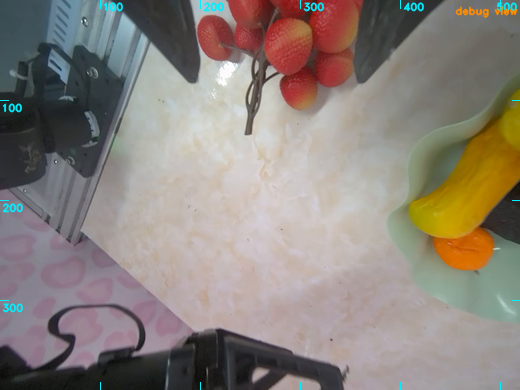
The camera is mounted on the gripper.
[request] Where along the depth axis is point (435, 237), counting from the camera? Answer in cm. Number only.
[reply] 22.2
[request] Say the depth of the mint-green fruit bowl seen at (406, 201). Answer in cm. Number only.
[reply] 19.0
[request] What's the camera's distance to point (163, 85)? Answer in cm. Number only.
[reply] 30.1
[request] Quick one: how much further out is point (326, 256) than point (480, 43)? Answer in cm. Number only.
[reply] 14.6
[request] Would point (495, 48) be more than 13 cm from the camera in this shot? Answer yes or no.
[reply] Yes
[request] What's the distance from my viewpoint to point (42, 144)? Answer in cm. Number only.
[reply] 29.0
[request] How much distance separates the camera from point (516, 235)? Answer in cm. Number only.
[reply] 18.2
